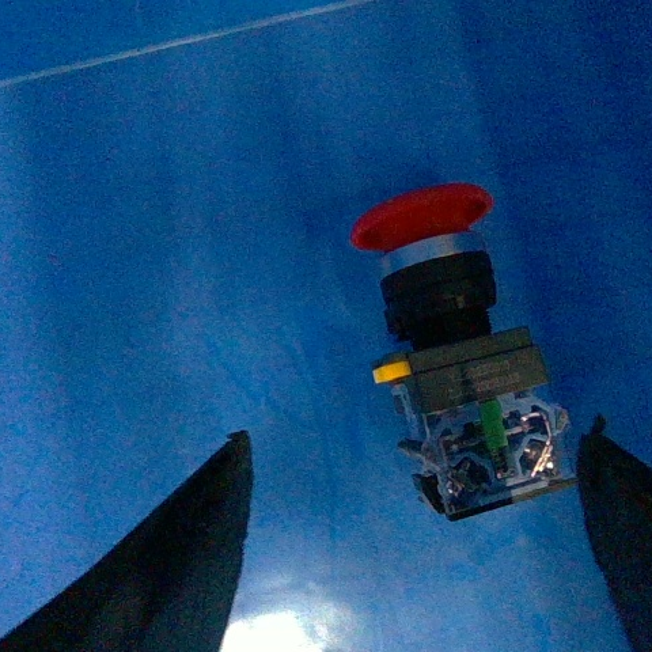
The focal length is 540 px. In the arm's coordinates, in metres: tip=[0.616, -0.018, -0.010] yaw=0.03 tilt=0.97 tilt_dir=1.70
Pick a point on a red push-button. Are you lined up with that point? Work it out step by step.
Red push-button: at (438, 218)
Where the gripper would land, going straight down: (421, 497)
Error right in the picture ≈ 0.008 m
Error up in the picture ≈ 0.068 m
Picture right, in the arm's axes = (cos(yaw), sin(yaw)) = (cos(0.03), sin(0.03)) = (1.000, 0.030)
Picture up, in the arm's axes = (-sin(yaw), cos(yaw)) = (-0.030, 1.000)
Move = error right × picture right + error up × picture up = 0.008 × (1.000, 0.030) + 0.068 × (-0.030, 1.000) = (0.006, 0.068) m
Goal = tip + move = (0.616, -0.018) + (0.006, 0.068) = (0.622, 0.050) m
Length of the move = √(0.006² + 0.068²) = 0.068 m
Lined up (within 0.02 m)? 0.068 ≥ 0.02, so no
